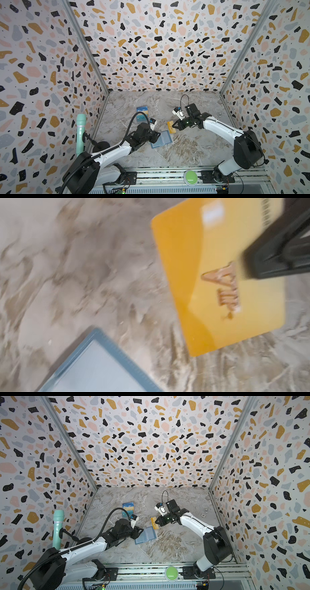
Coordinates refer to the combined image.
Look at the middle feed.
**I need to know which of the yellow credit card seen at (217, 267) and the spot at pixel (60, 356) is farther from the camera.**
The spot at pixel (60, 356).

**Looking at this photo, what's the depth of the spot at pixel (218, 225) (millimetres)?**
122 mm.

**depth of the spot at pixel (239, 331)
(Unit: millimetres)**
150 mm.

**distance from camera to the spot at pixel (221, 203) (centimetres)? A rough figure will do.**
12 cm.

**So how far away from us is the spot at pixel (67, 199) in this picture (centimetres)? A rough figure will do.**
27 cm.

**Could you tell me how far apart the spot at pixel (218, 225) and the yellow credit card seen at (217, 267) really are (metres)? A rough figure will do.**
0.02 m.

